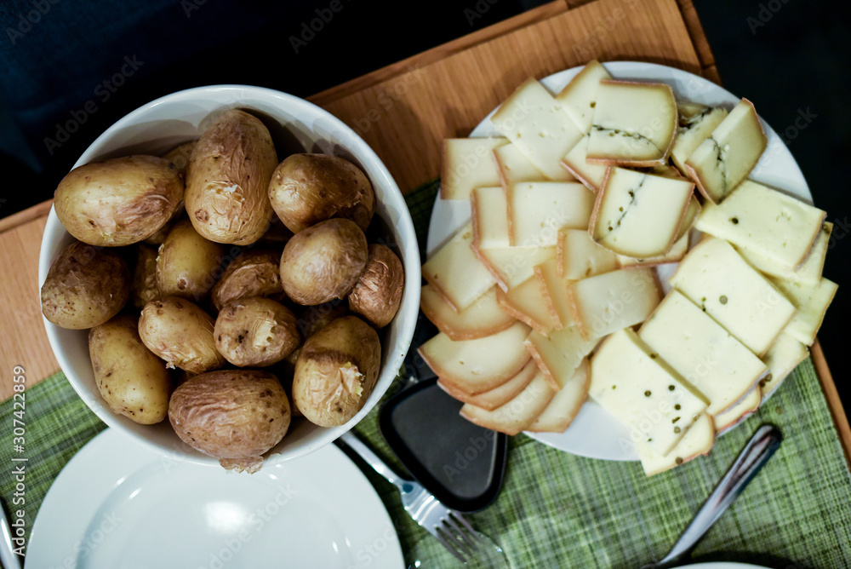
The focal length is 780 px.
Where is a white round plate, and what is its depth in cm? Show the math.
Pixel: (770, 170)
Opposite edges: (545, 443), (692, 75)
Span in the image = √((692 - 545)² + (443 - 75)²) = 396 px
True span ≈ 29.5 cm
Depth = focal length · true span / span in the image = 780 · 29.5 / 396 = 58.1 cm
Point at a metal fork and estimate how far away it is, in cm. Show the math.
Pixel: (424, 507)
Opposite edges: (342, 435), (476, 554)
Span in the image = √((476 - 342)² + (554 - 435)²) = 179 px
True span ≈ 13.8 cm
Depth = focal length · true span / span in the image = 780 · 13.8 / 179 = 60.1 cm
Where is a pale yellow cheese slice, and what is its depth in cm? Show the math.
Pixel: (765, 224)
Opposite edges: (704, 209), (814, 236)
Span in the image = √((814 - 704)² + (236 - 209)²) = 113 px
True span ≈ 8.4 cm
Depth = focal length · true span / span in the image = 780 · 8.4 / 113 = 58.0 cm
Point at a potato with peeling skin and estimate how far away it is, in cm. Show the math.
Pixel: (231, 179)
Opposite edges: (225, 242), (239, 111)
Span in the image = √((239 - 225)² + (242 - 111)²) = 132 px
True span ≈ 7.9 cm
Depth = focal length · true span / span in the image = 780 · 7.9 / 132 = 46.7 cm
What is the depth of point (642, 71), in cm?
57.4
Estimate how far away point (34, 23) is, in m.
0.614
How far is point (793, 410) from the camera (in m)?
0.604
